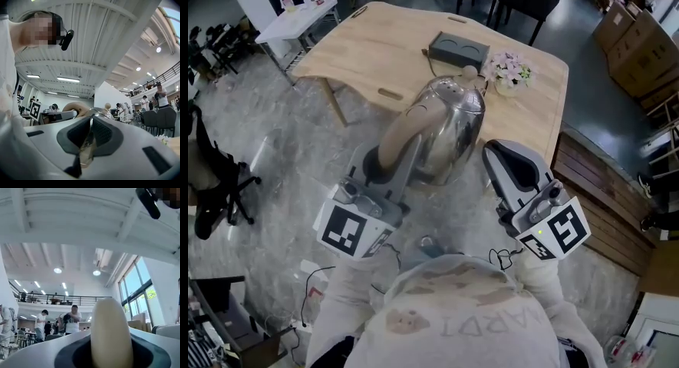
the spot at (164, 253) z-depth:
1.9 m.
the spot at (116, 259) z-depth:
5.8 m.
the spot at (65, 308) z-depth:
6.3 m.
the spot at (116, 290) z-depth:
6.6 m.
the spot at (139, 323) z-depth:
2.1 m.
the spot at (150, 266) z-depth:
3.1 m.
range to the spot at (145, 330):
2.0 m.
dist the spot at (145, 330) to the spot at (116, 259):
4.7 m.
